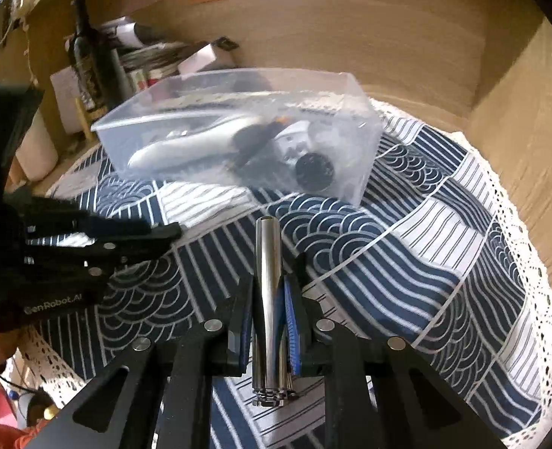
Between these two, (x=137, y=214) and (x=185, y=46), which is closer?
(x=137, y=214)

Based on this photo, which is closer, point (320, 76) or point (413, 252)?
point (413, 252)

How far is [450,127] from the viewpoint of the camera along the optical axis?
0.296 meters

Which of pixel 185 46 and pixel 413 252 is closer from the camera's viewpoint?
pixel 413 252

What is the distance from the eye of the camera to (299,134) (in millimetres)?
150

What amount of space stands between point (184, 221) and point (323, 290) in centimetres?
11.7

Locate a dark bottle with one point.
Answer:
(88, 58)

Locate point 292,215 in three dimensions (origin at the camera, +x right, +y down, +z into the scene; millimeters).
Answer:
(12, -7, 177)

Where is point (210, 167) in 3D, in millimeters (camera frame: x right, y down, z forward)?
(-55, -48, 187)

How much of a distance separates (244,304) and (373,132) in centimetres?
12.8

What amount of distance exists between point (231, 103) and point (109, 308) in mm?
307

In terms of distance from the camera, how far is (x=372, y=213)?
180mm

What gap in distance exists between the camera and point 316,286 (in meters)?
0.139

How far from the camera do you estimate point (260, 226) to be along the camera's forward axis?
5.06 inches

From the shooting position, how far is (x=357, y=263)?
0.149 metres

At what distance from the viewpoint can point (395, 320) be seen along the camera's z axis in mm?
118

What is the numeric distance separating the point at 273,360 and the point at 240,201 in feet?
0.421

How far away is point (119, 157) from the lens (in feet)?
0.620

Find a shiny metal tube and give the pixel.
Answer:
(268, 276)
